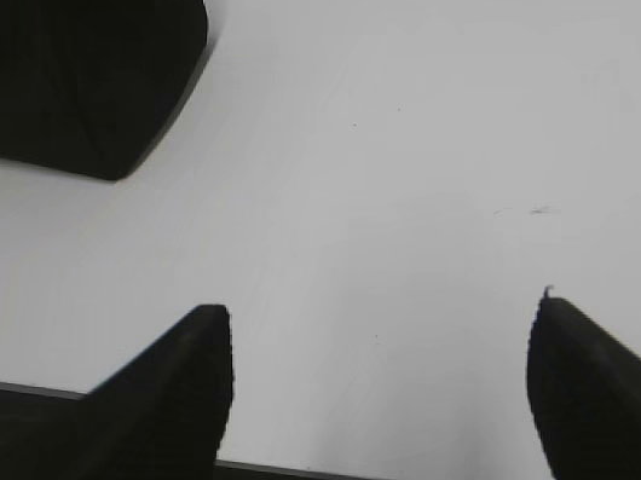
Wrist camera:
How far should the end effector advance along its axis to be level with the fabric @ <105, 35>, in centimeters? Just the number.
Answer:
23.2
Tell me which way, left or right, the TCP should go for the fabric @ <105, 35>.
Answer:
left
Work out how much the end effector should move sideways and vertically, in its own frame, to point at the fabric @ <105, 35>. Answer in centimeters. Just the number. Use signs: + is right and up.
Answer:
(-14.2, 3.4)
